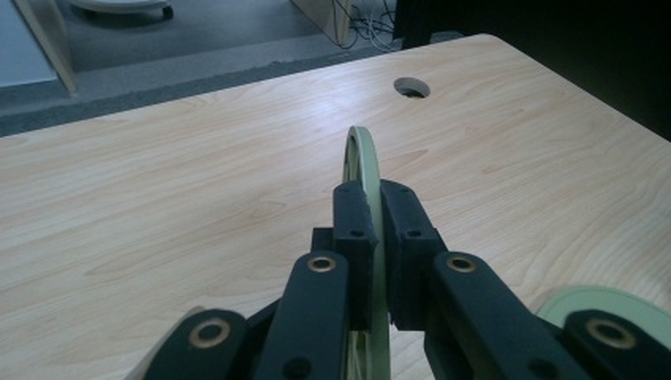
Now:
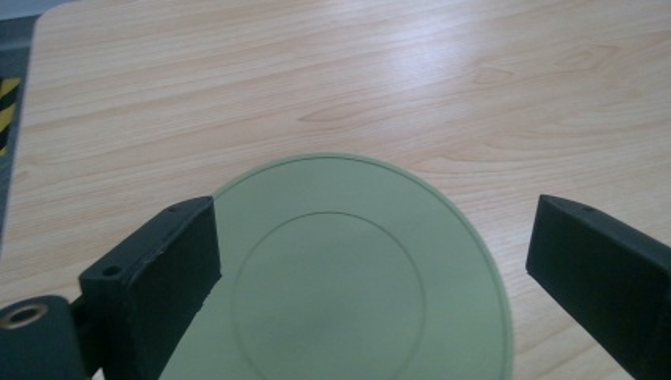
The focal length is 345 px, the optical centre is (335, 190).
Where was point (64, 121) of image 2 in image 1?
out of view
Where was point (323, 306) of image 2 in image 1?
out of view
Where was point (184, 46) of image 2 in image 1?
out of view
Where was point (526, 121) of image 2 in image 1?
[285, 249]
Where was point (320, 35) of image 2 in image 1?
[126, 182]
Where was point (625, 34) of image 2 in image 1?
[383, 157]
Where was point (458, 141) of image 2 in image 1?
[224, 277]
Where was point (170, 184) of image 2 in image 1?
out of view
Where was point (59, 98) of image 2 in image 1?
out of view
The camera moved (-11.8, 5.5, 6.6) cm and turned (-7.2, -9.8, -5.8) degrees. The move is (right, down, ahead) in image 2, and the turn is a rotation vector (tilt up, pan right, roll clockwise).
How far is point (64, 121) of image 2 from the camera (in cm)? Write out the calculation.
Same point in image 1: out of view, so can't triangulate
Estimated depth ~ 21.0 cm
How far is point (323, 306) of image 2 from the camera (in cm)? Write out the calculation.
Same point in image 1: out of view, so can't triangulate
Estimated depth ~ 15.2 cm
